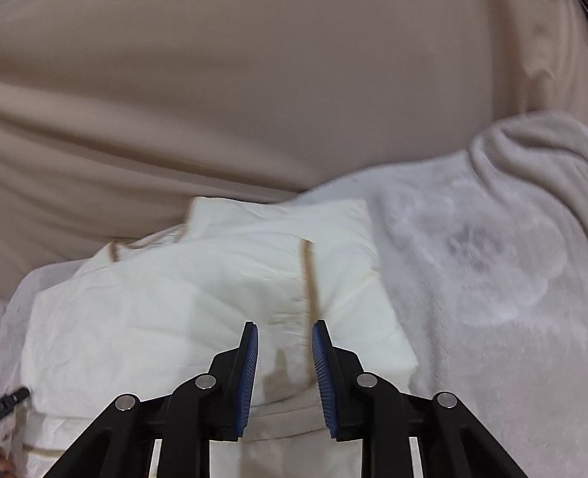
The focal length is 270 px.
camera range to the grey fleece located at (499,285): 173mm
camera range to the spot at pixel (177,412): 59mm
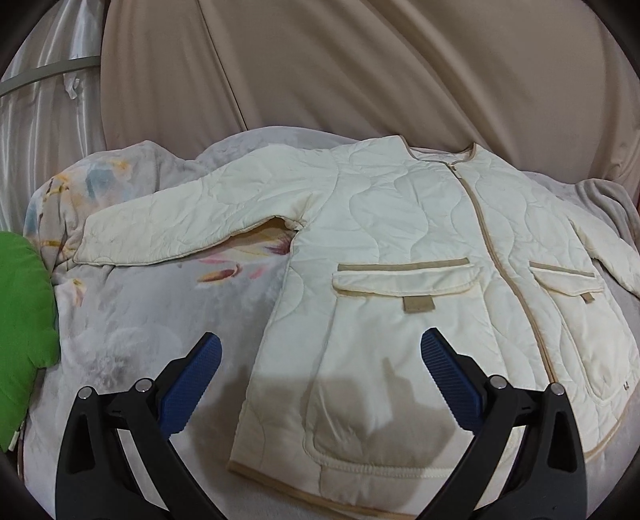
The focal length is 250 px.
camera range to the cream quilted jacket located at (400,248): 270mm
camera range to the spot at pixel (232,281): 276mm
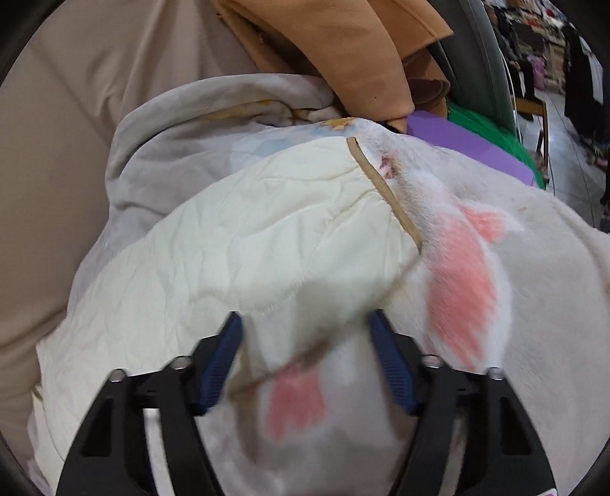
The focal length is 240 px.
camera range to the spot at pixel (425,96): 269mm
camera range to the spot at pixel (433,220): 106mm
